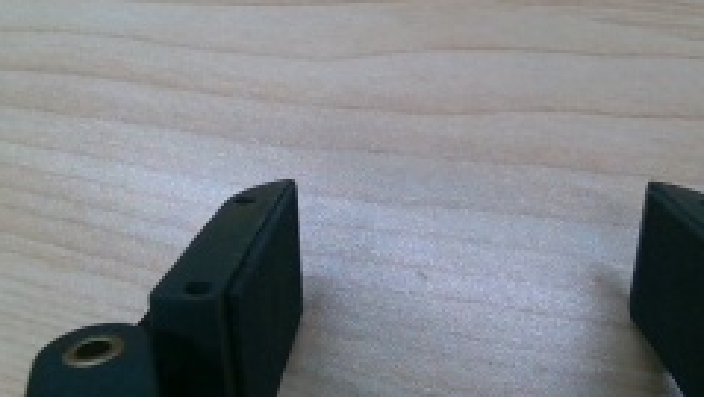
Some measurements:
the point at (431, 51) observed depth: 0.14 m
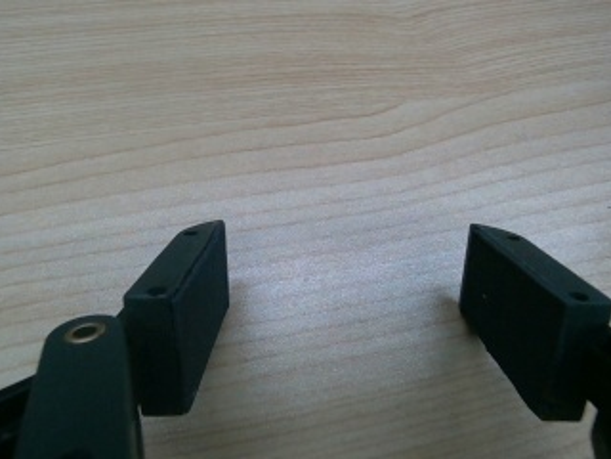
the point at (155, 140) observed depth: 0.14 m
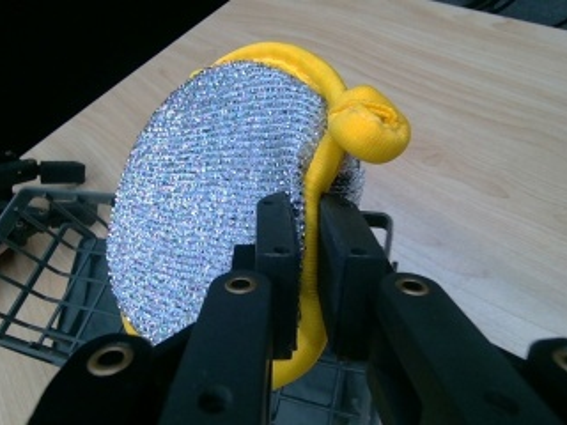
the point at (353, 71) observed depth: 0.38 m
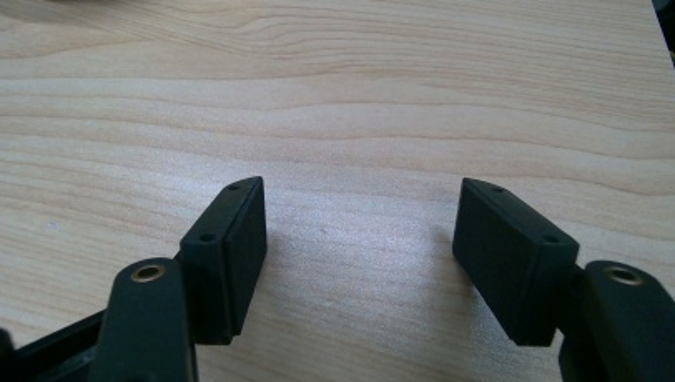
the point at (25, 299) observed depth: 0.10 m
